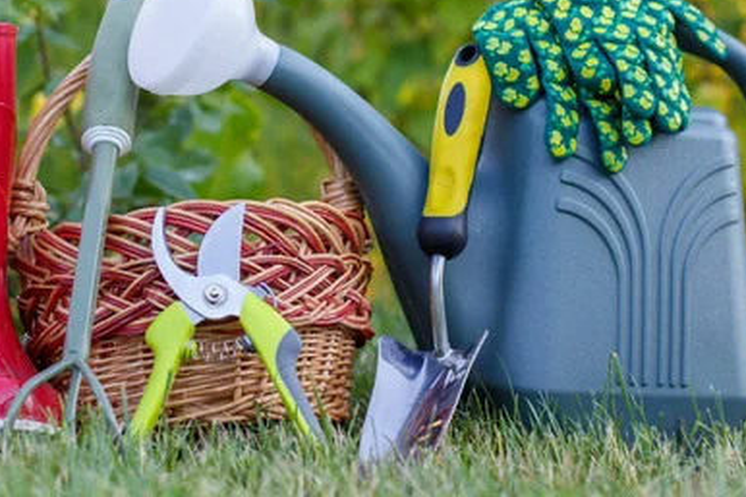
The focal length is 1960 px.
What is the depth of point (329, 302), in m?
1.624
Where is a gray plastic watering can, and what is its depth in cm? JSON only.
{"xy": [536, 221], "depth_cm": 161.7}
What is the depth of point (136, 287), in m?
1.582
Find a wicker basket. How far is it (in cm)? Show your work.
Position in the image: (138, 289)
Edge pixels: (10, 250), (370, 327)
Size in the image = sqrt((370 - 10)^2 + (327 - 250)^2) = 368 px
Real size ≈ 30.2 cm
Distance = focal length * real size / size in the image = 1960 * 30.2 / 368 = 160.8 cm
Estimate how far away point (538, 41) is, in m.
1.632
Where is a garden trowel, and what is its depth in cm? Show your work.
Position in the image: (441, 234)
Edge pixels: (402, 455), (476, 49)
Size in the image = sqrt((476 - 402)^2 + (455 - 49)^2) = 413 px
Real size ≈ 33.4 cm
Distance = focal length * real size / size in the image = 1960 * 33.4 / 413 = 158.5 cm
